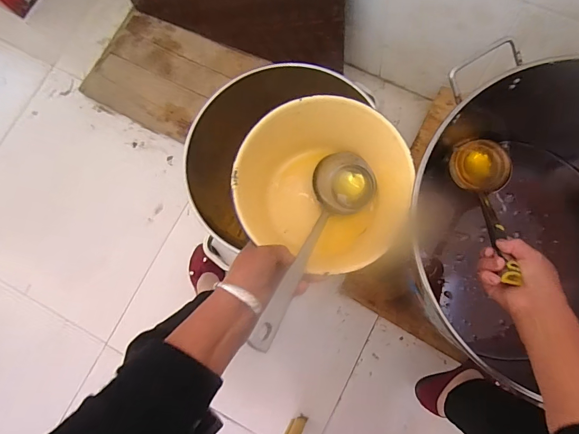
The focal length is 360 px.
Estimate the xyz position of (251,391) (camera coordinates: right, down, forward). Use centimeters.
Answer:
(-8.5, 43.5, 89.5)

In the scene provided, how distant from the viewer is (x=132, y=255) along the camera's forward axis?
107.2cm

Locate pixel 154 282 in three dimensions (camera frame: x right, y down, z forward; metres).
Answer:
(-0.353, 0.180, 1.024)

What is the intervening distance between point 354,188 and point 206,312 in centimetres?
26.8

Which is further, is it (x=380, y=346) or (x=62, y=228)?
(x=62, y=228)

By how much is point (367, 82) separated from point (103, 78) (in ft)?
2.493

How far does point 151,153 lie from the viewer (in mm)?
1093

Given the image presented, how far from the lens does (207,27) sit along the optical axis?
107.8cm

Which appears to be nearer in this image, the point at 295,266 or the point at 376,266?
the point at 295,266

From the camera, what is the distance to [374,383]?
2.772ft

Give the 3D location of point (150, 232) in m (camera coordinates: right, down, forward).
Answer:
(-0.370, 0.045, 1.053)

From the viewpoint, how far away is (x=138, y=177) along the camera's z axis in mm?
1101

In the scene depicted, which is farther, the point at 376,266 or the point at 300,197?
the point at 376,266

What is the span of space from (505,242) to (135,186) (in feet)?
3.266

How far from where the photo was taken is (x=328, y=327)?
889 mm

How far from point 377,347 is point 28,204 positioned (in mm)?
1090

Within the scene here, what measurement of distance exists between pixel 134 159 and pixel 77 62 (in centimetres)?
39.0

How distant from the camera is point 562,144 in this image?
0.578 meters

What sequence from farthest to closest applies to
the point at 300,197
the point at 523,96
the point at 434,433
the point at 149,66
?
the point at 149,66 > the point at 434,433 > the point at 523,96 > the point at 300,197

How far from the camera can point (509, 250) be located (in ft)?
1.286

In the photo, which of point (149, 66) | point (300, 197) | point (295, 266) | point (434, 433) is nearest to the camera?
point (295, 266)

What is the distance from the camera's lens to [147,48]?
112.6 cm

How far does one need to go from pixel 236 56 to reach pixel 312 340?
82.3 cm
